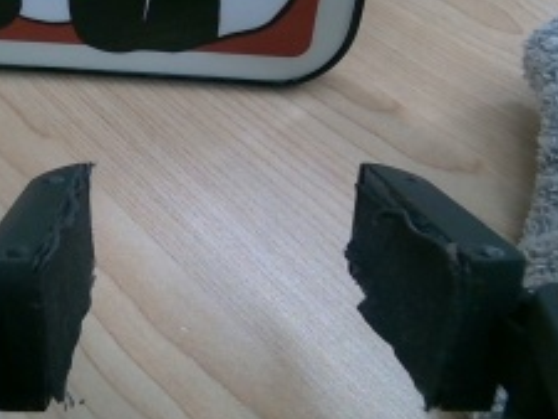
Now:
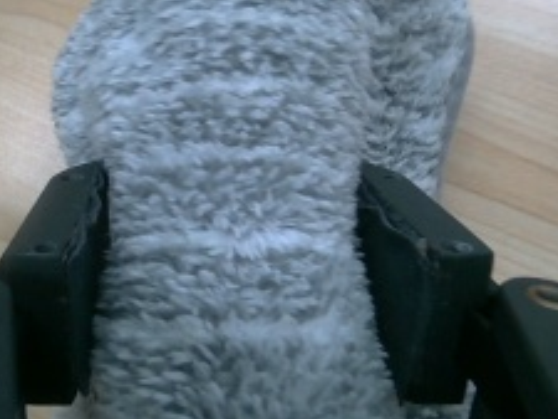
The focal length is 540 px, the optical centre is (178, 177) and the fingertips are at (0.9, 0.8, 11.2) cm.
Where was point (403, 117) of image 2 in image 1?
out of view
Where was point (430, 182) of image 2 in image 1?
out of view
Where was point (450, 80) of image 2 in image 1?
out of view
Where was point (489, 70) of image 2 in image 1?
out of view
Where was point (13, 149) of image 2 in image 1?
[419, 94]
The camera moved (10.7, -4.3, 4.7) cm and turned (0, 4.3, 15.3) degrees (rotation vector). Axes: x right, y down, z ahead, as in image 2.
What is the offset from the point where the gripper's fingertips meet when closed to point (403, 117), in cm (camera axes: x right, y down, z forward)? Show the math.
In image 1: out of view, so can't triangulate
Depth by eye ~ 10.4 cm
Right of the camera = (x - centre x) * depth / focal length = (403 - 178) * 10.4 / 540 = 4.3 cm
Down from the camera = (y - centre y) * depth / focal length = (117 - 177) * 10.4 / 540 = -1.2 cm
Offset = (right, down, depth) - fingertips = (4.3, -1.2, 10.4) - (0.9, 0.8, 11.2) = (3.4, -2.0, -0.8) cm
If I closed now, would that point be between the fingertips? no
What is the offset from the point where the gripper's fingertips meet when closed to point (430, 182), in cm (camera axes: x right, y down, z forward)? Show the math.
In image 1: out of view, so can't triangulate
Depth by eye ~ 10.6 cm
Right of the camera = (x - centre x) * depth / focal length = (430 - 178) * 10.6 / 540 = 4.9 cm
Down from the camera = (y - centre y) * depth / focal length = (182 - 177) * 10.6 / 540 = 0.1 cm
Offset = (right, down, depth) - fingertips = (4.9, 0.1, 10.6) - (0.9, 0.8, 11.2) = (4.0, -0.7, -0.6) cm
If I closed now, would that point be between the fingertips? maybe
